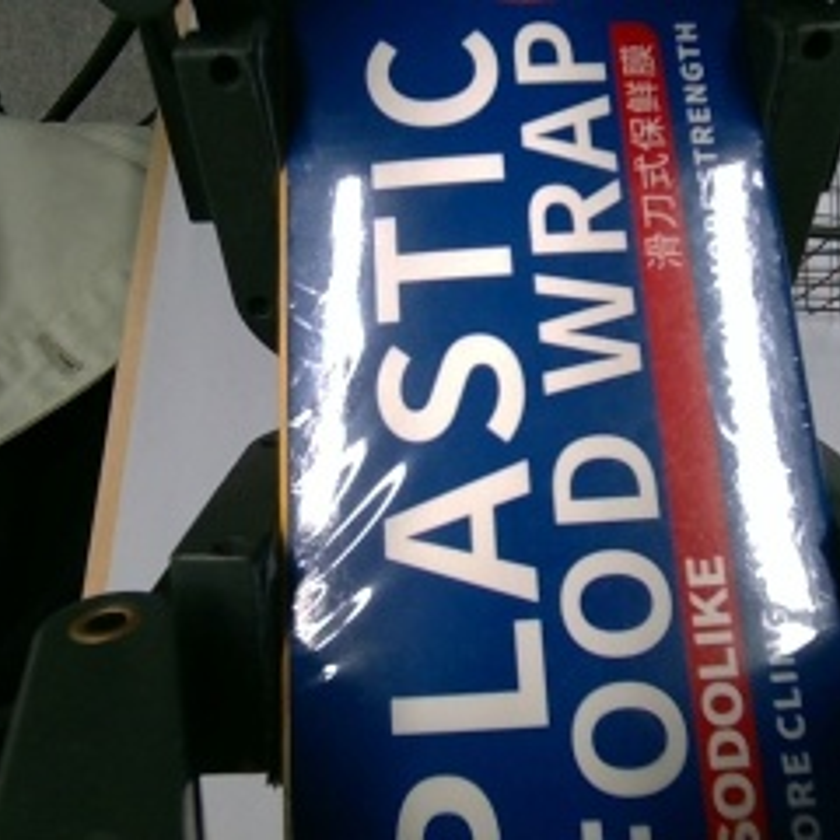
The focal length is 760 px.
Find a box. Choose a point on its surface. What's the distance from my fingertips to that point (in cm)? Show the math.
Where the fingertips would meet: pixel (520, 464), depth ≈ 11.2 cm
Box: pixel (572, 673), depth ≈ 6.0 cm
Forward = object depth − fingertip depth = 6.0 − 11.2 = -5.2 cm
Right of the fingertips ≈ 0.0 cm
Down from the fingertips ≈ 1.3 cm
Straight-line distance = √(forward² + right² + down²) = √((-5.2)² + 0.0² + 1.3²) = 5.4 cm
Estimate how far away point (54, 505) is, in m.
0.33
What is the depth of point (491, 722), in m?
0.06
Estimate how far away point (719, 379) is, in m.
0.07
